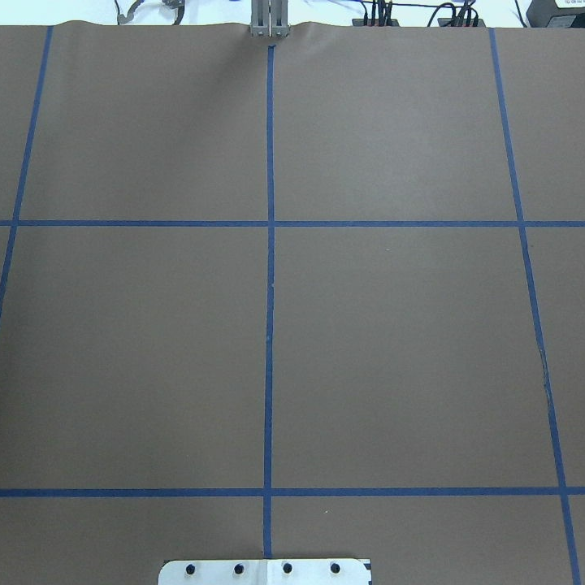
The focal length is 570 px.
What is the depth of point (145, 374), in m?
0.81
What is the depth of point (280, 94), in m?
0.99
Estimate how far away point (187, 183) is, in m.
0.93
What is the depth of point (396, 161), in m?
0.94
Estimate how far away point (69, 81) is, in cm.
98.2
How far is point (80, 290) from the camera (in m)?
0.86
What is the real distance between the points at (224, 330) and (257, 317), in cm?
5.3
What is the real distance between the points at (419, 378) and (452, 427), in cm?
8.1
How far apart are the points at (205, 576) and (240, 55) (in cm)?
83.7
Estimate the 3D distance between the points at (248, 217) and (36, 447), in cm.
45.4
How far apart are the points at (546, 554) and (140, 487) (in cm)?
53.8
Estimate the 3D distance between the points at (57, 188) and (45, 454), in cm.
41.9
